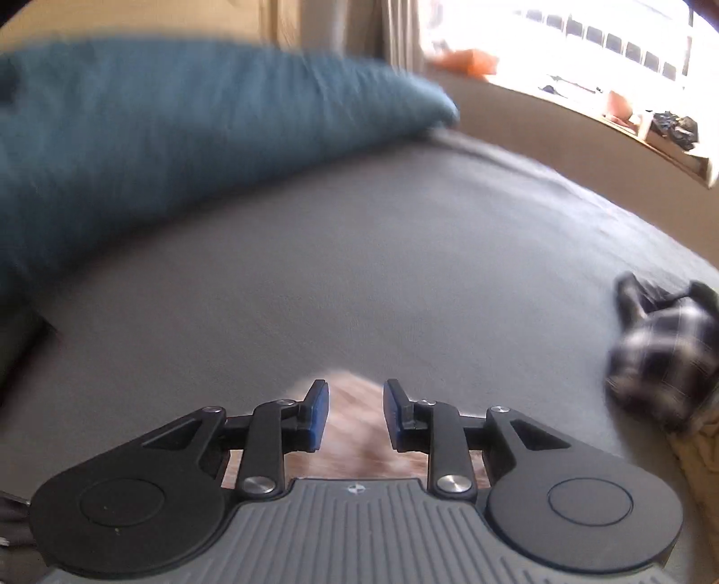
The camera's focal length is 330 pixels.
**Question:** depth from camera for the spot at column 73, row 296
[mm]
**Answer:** I'd say 261 millimeters.

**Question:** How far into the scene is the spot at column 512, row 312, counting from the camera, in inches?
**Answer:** I'd estimate 10.6 inches.

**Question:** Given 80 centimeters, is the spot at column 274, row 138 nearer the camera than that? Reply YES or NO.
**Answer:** YES.

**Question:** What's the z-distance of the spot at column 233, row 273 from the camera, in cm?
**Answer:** Close to 29.0 centimeters.

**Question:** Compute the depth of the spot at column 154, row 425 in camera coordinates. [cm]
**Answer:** It's 18.4 centimeters away.

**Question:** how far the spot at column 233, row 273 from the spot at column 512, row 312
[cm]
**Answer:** 24.8 centimeters or so.

